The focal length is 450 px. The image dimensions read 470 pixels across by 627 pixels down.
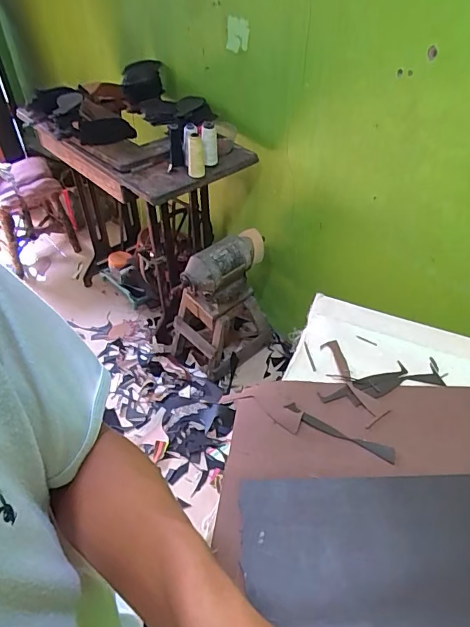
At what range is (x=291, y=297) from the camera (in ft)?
5.60

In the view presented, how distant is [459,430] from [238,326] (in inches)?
49.21

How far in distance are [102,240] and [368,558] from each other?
1790 mm

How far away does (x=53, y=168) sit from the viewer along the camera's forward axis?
96.19 inches

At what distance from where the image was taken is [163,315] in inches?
74.48

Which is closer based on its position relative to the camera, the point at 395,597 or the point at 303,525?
the point at 395,597

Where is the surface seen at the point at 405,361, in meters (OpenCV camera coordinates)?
(0.285, 0.080, 0.751)

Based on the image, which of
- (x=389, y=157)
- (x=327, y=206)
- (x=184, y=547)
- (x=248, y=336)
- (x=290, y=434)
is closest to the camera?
(x=184, y=547)

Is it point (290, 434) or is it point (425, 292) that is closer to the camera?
point (290, 434)

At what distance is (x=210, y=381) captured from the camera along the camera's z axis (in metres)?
1.65

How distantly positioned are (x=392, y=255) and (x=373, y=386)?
66.1cm

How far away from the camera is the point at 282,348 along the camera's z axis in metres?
1.79

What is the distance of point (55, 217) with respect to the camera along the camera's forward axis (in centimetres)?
220.6

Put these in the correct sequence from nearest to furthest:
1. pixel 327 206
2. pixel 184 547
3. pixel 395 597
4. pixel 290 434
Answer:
pixel 184 547 < pixel 395 597 < pixel 290 434 < pixel 327 206

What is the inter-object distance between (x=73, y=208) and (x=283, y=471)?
2031 mm

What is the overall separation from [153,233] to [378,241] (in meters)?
0.74

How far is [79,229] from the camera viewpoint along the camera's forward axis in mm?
2314

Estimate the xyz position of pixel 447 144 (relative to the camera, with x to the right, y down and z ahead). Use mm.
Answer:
(470, -374, 994)

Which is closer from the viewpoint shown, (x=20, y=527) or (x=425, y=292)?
(x=20, y=527)

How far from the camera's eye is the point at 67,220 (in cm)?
221.9

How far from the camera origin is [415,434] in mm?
654

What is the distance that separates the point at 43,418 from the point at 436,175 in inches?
41.22

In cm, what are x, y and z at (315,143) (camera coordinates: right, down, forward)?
(22.4, -47.2, 124.4)
